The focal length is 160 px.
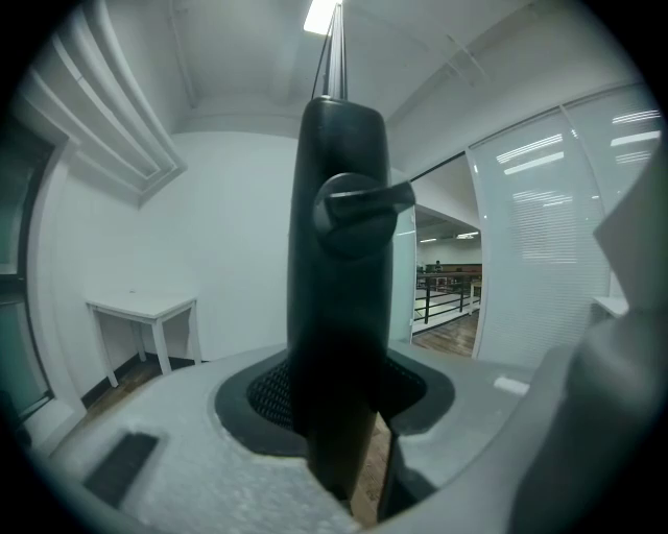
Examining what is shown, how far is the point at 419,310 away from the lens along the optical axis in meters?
2.633

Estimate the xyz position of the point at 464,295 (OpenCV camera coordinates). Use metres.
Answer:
(3.538, 0.840, 3.497)

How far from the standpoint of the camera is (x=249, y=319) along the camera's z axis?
137.5 centimetres

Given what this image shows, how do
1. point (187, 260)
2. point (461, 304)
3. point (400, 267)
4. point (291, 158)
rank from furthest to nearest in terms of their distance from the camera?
point (461, 304), point (400, 267), point (291, 158), point (187, 260)

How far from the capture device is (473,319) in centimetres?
271.5

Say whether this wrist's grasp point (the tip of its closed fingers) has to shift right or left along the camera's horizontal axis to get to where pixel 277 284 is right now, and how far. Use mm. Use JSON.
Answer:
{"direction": "left", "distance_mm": 558}

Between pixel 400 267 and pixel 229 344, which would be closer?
pixel 229 344

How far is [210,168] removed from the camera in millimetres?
1230

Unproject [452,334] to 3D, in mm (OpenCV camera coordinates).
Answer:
(2022, 1192, 2188)

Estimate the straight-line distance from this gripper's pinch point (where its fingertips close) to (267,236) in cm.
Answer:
151.9

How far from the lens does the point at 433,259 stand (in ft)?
11.657

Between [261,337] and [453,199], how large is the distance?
163.02 inches

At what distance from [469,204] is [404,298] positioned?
3165 millimetres

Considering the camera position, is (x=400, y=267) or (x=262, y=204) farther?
(x=400, y=267)

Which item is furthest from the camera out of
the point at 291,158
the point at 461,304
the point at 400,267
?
the point at 461,304

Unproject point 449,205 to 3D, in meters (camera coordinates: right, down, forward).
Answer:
(2.371, -1.210, 2.706)

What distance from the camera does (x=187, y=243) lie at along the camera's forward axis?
3.869ft

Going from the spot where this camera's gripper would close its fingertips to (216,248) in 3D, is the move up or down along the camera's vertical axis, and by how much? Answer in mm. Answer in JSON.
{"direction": "up", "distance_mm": 204}

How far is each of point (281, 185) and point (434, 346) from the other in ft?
9.280

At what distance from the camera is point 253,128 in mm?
1437

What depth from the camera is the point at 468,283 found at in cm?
352.5

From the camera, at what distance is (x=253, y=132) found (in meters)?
1.413

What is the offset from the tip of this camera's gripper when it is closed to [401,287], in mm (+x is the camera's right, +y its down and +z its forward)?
(862, 240, 1821)

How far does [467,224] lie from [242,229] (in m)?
4.369

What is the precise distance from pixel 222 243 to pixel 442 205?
3.550 metres

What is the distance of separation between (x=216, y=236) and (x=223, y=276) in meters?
0.394
